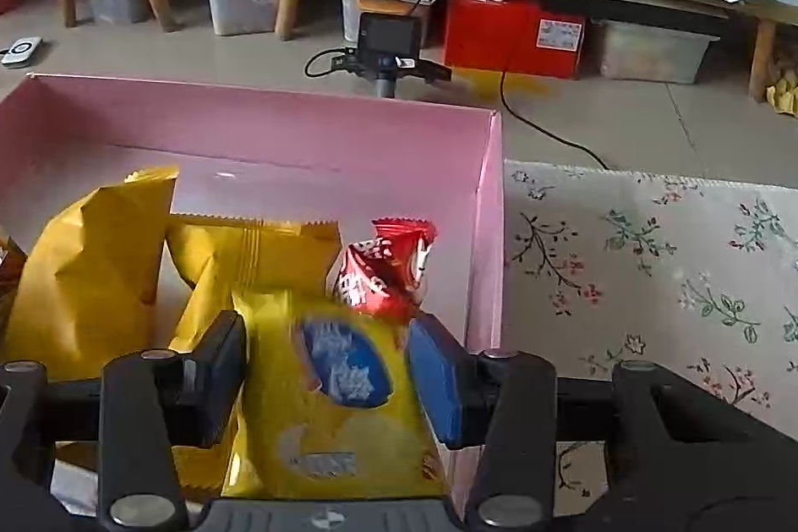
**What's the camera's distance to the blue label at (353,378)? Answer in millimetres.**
119 mm

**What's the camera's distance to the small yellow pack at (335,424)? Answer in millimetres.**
113 mm

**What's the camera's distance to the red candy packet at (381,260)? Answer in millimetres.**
222 mm

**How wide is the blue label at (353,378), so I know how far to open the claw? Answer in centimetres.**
1.3 cm

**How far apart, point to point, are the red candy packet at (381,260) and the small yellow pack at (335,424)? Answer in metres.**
0.111 m

